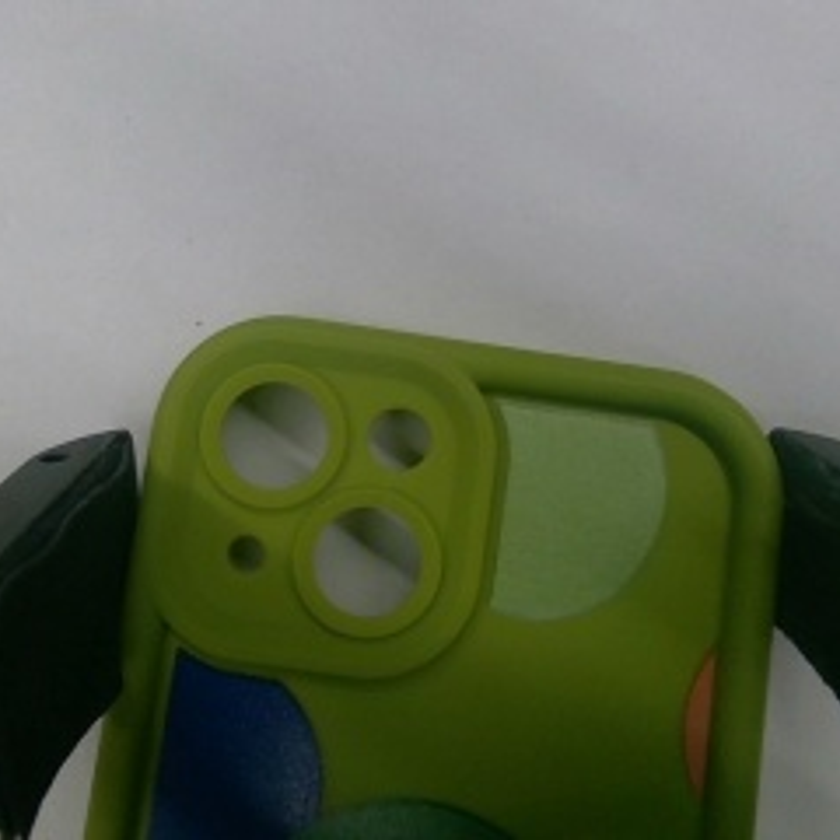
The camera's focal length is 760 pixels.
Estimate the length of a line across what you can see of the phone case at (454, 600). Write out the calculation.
Actual size ≈ 6.6 cm
Endpoints: (135, 572), (766, 629)
Apparent size = sqrt((766 - 135)^2 + (629 - 572)^2) = 634 px
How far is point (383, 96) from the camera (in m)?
0.11
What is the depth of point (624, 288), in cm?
10.6
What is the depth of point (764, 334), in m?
0.11
